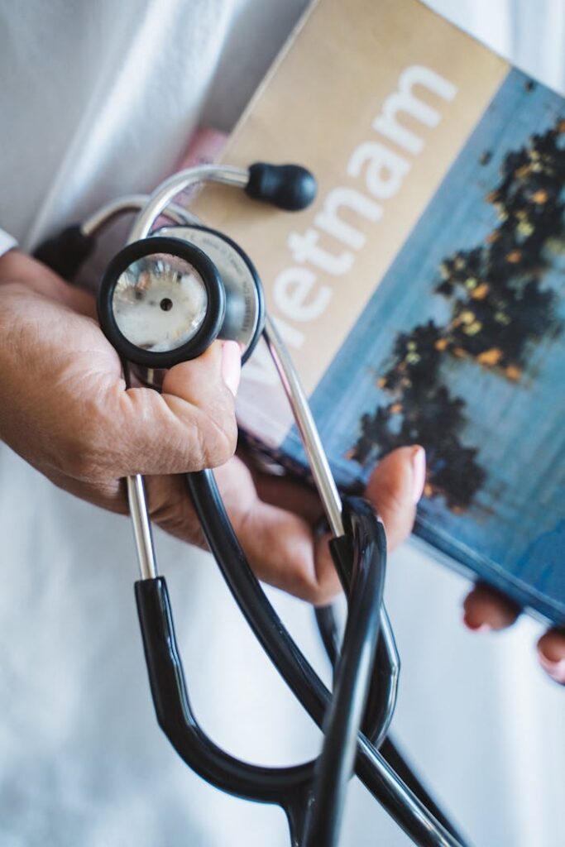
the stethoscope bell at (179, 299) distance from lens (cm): 34.2
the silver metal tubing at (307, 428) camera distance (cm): 36.2
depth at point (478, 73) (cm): 39.3
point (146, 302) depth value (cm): 34.5
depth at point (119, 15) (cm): 39.7
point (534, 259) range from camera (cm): 39.2
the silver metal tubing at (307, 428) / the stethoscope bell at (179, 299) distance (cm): 5.9
